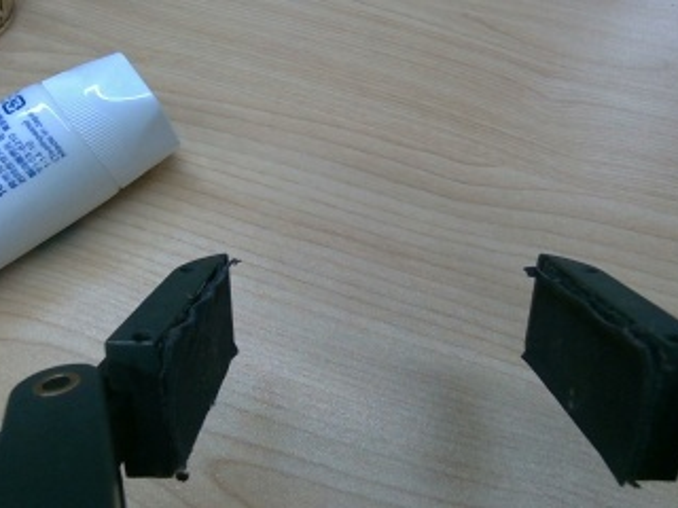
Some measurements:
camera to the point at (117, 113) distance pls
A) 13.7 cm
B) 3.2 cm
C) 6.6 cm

A

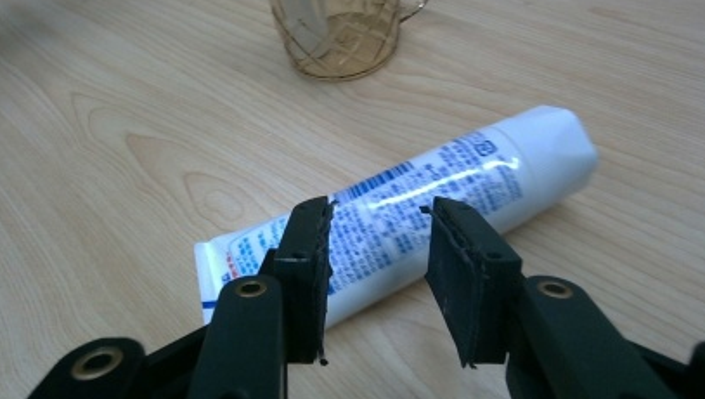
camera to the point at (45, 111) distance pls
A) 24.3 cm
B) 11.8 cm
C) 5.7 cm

A

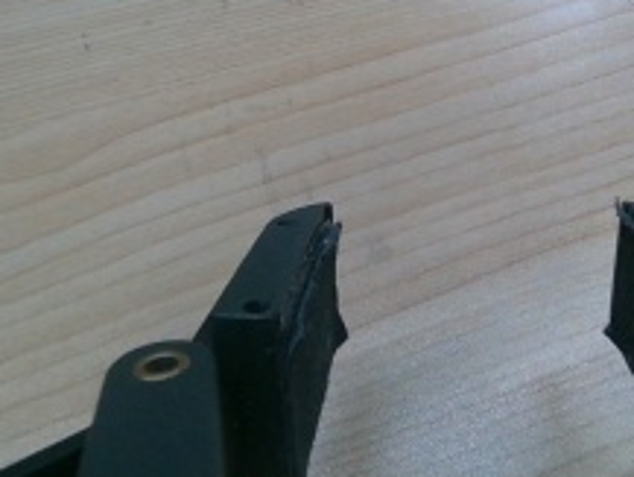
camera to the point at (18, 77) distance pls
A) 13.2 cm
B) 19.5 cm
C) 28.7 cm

B

